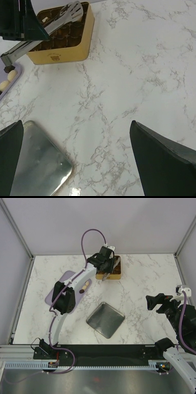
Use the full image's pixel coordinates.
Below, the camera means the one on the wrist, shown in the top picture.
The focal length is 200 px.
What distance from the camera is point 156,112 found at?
1.427 ft

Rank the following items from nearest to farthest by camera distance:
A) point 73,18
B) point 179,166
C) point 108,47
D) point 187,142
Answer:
point 179,166, point 187,142, point 73,18, point 108,47

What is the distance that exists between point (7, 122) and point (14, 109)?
0.043 m

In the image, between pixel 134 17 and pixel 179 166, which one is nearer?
pixel 179 166

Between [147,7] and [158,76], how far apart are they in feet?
0.801

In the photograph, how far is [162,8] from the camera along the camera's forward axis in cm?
58.0

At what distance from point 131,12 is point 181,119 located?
0.361m

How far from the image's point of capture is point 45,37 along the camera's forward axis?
45.2 cm

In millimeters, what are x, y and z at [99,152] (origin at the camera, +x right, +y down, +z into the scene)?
(3, 114, 422)

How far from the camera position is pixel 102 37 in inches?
22.93

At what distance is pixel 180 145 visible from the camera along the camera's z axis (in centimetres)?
10.0

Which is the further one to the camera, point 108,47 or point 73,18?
point 108,47

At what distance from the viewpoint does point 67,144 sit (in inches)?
17.63

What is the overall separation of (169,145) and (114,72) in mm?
422

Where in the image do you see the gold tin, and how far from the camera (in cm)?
(61, 53), 53.6 cm

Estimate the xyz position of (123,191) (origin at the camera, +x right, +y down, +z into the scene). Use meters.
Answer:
(0.048, 0.174, 0.376)

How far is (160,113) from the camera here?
432mm

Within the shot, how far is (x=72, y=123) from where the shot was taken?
472 mm
